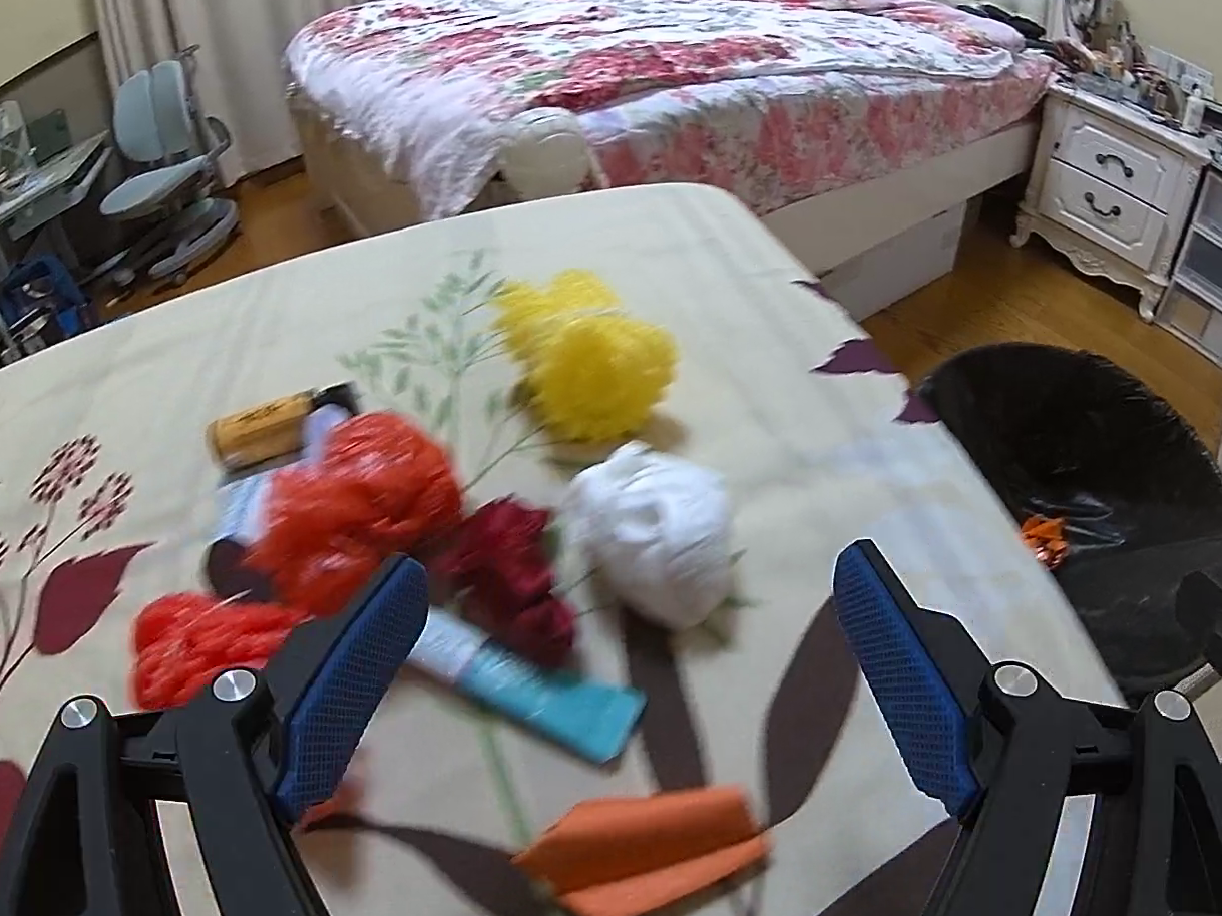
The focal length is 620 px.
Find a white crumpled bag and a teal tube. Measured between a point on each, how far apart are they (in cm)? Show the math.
White crumpled bag: at (657, 530), depth: about 16.8 cm
Teal tube: at (541, 691), depth: about 15.9 cm
Gap in the image plane: about 5.7 cm
Depth gap = 16.8 - 15.9 = 0.9 cm
Distance = sqrt(gap in the image plane^2 + depth gap^2) = sqrt(5.7^2 + 0.9^2) = 5.8 cm
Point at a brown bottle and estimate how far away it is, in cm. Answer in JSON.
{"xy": [271, 430], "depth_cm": 22.9}
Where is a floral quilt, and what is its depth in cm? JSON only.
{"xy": [672, 64], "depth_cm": 73.9}
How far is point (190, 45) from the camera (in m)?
1.790
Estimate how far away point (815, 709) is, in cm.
15.9
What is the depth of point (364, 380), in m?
0.279
